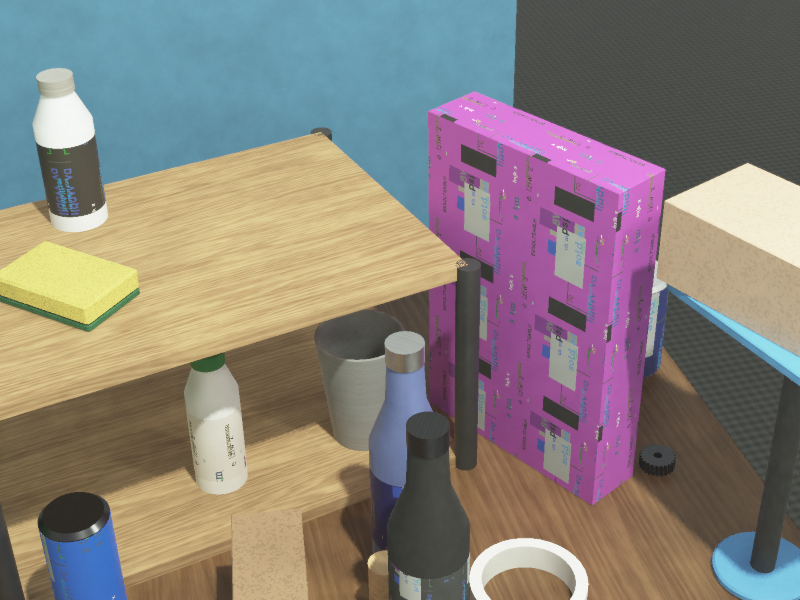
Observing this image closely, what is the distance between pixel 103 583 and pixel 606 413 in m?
0.434

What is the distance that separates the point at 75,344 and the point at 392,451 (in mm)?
257

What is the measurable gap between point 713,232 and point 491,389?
333 mm

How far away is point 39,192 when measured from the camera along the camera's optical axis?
1652 millimetres

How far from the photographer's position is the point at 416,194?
179.4 cm

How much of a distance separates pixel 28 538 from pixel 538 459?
455mm

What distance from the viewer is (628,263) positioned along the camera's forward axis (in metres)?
1.023

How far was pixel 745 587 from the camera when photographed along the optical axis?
3.448 ft

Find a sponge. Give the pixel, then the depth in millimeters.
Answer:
[67,285], 1018 millimeters

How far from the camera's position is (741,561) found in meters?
1.076

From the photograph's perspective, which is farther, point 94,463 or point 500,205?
point 94,463

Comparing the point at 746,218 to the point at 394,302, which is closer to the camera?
the point at 746,218

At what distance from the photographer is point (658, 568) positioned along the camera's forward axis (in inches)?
42.58

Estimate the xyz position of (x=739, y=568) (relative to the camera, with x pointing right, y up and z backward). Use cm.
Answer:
(28.1, -22.2, -106.9)

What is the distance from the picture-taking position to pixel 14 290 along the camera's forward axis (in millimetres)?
1025

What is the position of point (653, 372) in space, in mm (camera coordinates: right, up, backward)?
(255, -73, -1300)

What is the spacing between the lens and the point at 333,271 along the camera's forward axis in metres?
1.074
